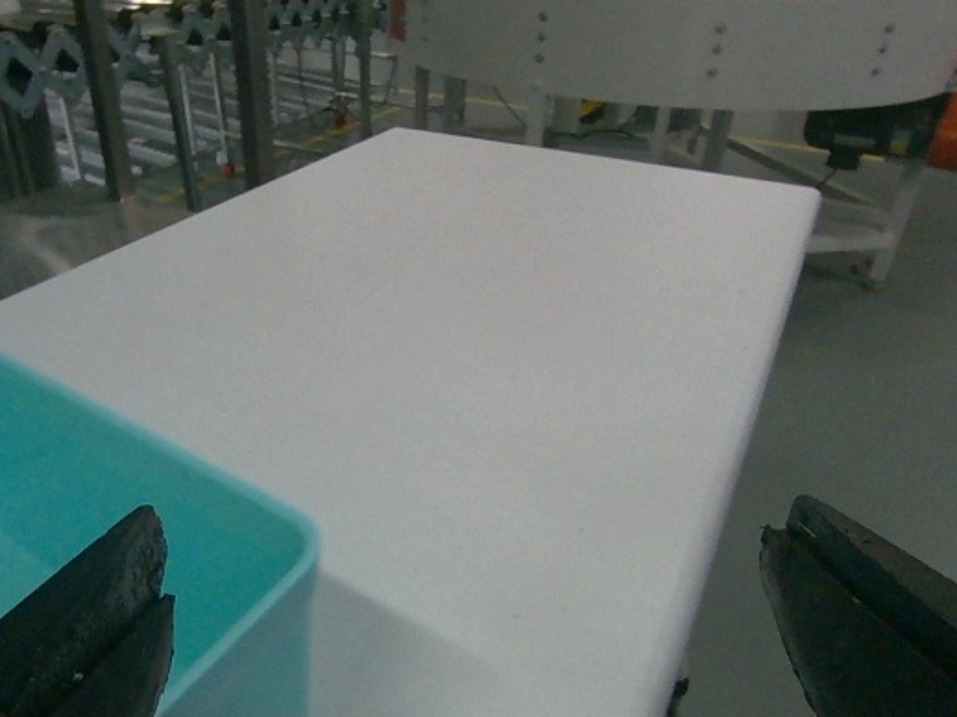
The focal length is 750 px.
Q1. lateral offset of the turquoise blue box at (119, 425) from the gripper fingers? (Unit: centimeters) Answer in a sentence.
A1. To line the gripper up with the turquoise blue box at (119, 425), it needs to move 10 centimeters left.

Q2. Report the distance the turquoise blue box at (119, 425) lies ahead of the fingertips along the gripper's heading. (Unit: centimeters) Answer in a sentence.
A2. In the gripper's forward direction, the gap from the tips to the turquoise blue box at (119, 425) measures 11 centimeters.

